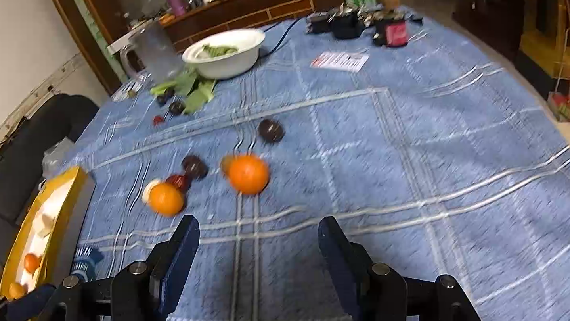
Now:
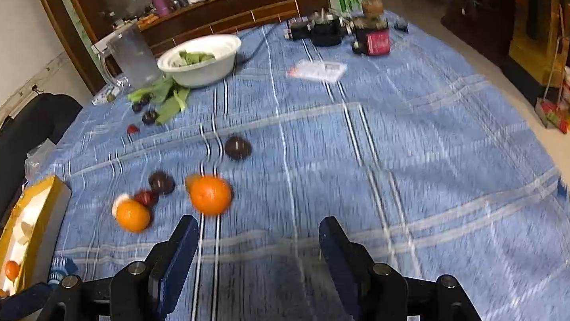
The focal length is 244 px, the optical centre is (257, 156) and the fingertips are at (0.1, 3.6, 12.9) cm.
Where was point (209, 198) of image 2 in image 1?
[247, 177]
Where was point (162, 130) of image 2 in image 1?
[191, 118]
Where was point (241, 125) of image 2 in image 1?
[272, 110]
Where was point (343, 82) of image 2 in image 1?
[367, 70]
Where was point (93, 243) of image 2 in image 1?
[121, 231]
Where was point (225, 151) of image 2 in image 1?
[259, 134]
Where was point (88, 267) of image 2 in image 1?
[116, 254]
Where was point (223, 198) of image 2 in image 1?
[262, 177]
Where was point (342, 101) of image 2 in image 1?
[368, 87]
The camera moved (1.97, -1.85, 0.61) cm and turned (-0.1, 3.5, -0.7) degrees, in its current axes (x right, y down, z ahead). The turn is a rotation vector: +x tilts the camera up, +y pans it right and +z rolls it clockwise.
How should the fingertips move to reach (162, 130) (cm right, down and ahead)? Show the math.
Same point in image 1: (191, 118)
Lens distortion: too large to triangulate
Depth by eye ≈ 32.7 cm
Right of the camera ≈ -13.4 cm
Down from the camera ≈ -3.7 cm
Offset = (right, down, depth) − fingertips = (-13.4, -3.7, 32.7) − (0.1, 3.6, 12.9) = (-13.5, -7.3, 19.8) cm
Between the fingers? no
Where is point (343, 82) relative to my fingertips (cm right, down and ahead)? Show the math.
Same point in image 1: (367, 70)
Lens distortion: too large to triangulate
Depth by eye ≈ 29.8 cm
Right of the camera ≈ 11.5 cm
Down from the camera ≈ -9.8 cm
Offset = (right, down, depth) − fingertips = (11.5, -9.8, 29.8) − (0.1, 3.6, 12.9) = (11.4, -13.4, 16.9) cm
Between the fingers? no
